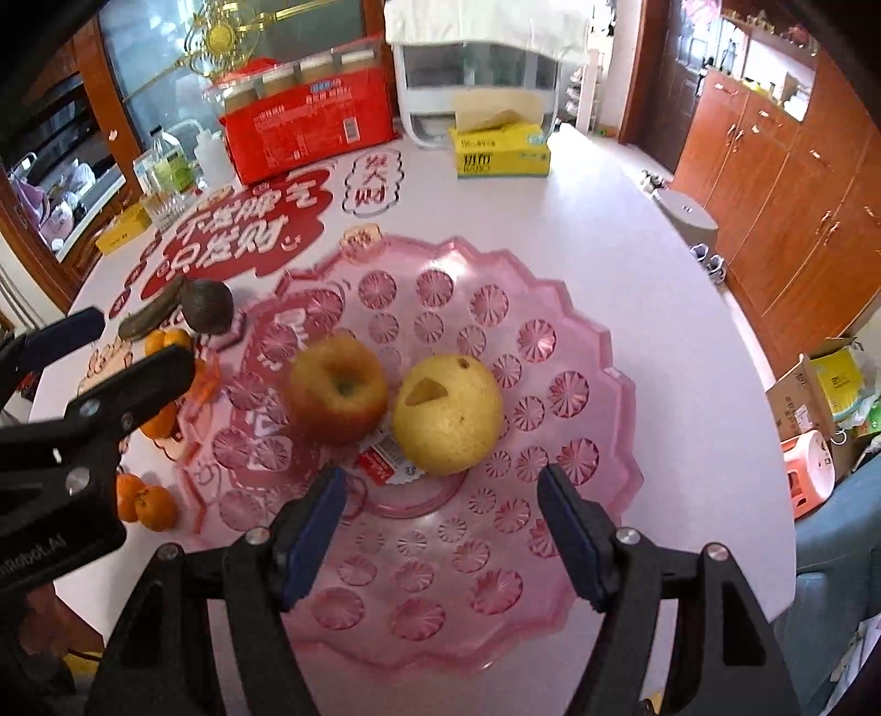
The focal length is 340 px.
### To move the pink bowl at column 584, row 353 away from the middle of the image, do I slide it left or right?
right

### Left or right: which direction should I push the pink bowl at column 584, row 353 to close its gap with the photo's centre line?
left

